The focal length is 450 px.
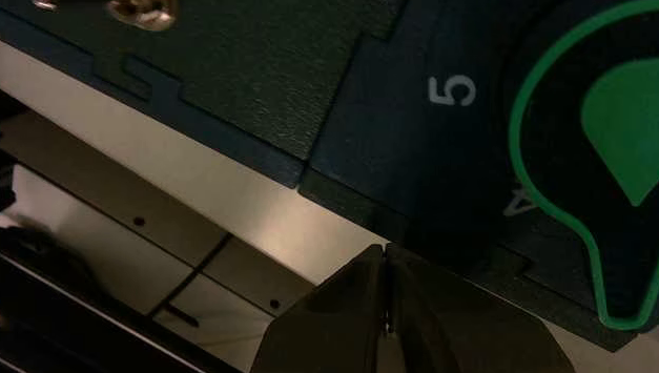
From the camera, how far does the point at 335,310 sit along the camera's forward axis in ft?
0.298

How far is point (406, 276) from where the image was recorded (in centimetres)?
10.9

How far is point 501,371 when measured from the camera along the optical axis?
69 mm

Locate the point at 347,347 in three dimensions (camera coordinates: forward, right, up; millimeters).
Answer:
(77, 3, -27)

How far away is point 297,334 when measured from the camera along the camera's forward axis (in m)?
0.081

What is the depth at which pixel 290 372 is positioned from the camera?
0.072 metres

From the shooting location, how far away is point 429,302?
92 millimetres

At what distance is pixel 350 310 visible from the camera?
0.091m

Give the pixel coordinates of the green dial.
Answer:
(654, 130)

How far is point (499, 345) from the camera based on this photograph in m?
0.074
